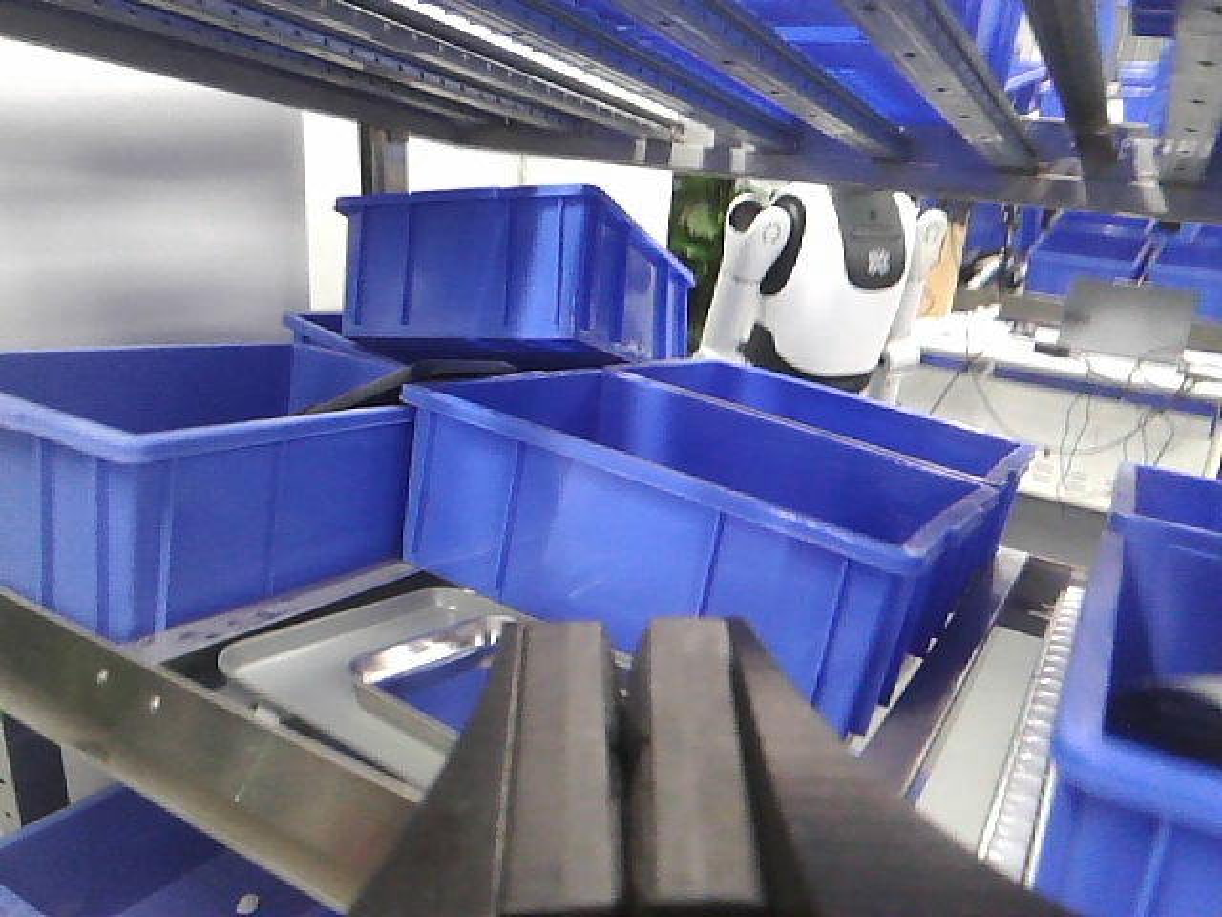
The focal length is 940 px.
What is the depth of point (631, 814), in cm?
8.8
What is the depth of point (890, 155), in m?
1.084
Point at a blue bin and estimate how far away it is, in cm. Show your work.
Position in the image: (617, 497)
Opposite edges: (417, 423), (914, 608)
Span in the image = √((914 − 417)² + (608 − 423)²) = 530 px
Physical span ≈ 45.6 cm
Depth = focal length × physical span ÷ span in the image = 940 × 45.6 ÷ 530 = 80.9 cm
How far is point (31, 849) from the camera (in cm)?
94.3
